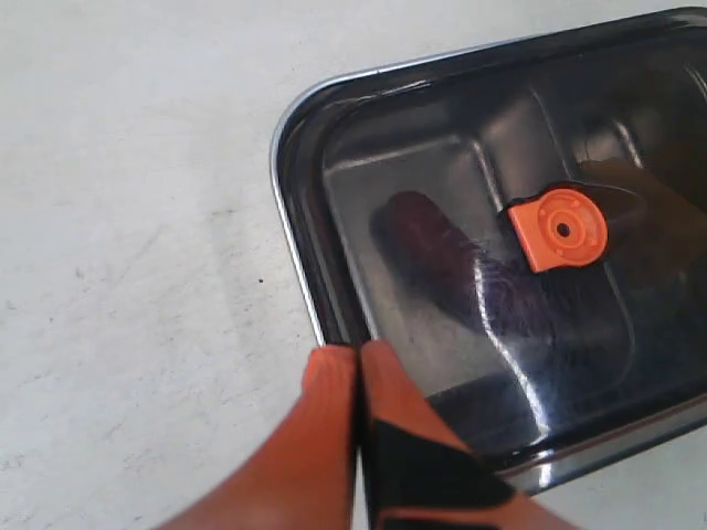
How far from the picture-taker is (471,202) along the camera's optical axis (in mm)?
273

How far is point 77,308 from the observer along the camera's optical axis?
228 mm

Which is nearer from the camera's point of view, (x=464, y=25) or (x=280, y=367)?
(x=280, y=367)

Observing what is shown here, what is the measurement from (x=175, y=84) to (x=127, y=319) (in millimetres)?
111

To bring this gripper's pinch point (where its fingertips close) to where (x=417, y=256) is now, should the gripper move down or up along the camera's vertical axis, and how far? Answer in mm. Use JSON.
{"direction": "up", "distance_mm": 24}

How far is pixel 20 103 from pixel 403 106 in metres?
0.169

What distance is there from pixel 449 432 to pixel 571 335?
7.23 inches

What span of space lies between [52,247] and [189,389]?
0.083m

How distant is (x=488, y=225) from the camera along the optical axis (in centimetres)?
27.1

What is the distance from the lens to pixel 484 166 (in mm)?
278

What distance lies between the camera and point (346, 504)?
63 mm

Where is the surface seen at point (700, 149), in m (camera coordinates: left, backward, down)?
(-0.168, -0.263, -0.044)

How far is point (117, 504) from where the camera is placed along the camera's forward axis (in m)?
0.215

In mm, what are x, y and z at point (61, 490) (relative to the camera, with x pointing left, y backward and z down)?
(112, -212, 97)

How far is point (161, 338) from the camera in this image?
0.232 m

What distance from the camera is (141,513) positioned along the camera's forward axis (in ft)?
0.708

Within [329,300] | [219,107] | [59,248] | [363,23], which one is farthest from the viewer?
[363,23]

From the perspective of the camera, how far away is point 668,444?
0.882ft

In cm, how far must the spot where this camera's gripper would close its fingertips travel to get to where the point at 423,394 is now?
13.6

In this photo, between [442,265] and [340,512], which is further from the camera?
[442,265]

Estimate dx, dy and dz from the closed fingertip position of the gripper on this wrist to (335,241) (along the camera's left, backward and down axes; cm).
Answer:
(0.8, -7.7, -3.2)

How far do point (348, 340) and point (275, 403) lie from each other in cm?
7.0

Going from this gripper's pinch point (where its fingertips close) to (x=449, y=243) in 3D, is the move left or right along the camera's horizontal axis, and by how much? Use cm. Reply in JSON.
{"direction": "right", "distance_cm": 4.3}

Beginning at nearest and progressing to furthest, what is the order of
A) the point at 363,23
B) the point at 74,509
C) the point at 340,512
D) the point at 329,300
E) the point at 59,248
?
the point at 340,512
the point at 329,300
the point at 74,509
the point at 59,248
the point at 363,23

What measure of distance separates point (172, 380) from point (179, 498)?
0.046 meters

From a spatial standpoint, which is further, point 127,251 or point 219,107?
point 219,107

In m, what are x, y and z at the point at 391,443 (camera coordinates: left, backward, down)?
(-0.006, -0.078, 0.029)
